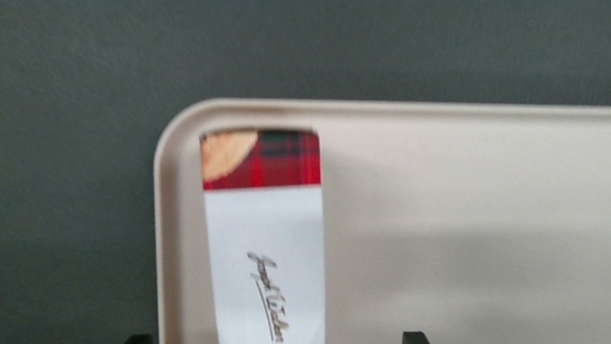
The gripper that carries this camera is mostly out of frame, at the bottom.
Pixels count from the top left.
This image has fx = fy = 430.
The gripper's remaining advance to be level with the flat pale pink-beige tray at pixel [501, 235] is 65 mm.
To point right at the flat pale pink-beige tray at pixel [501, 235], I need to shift 115 mm right and 22 mm up.
